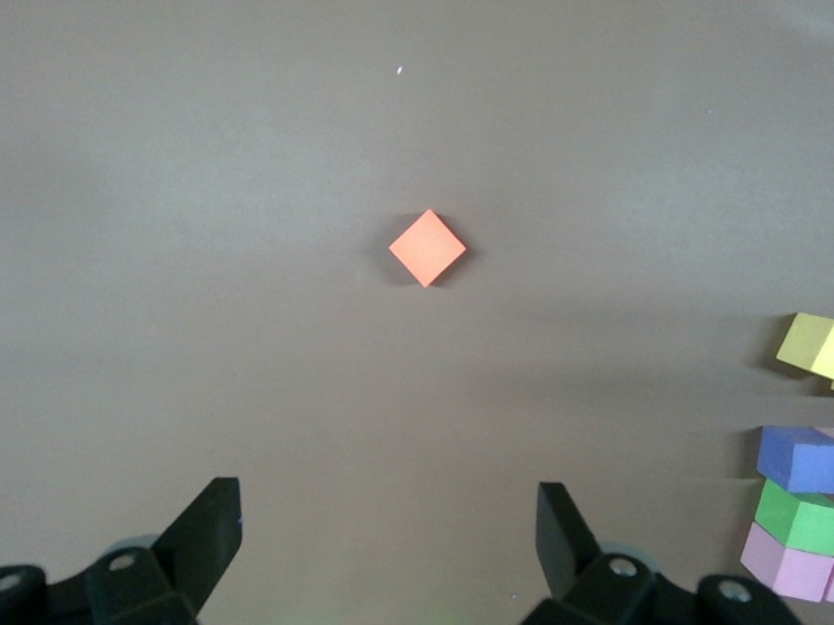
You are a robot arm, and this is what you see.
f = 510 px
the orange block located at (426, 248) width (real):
6 cm
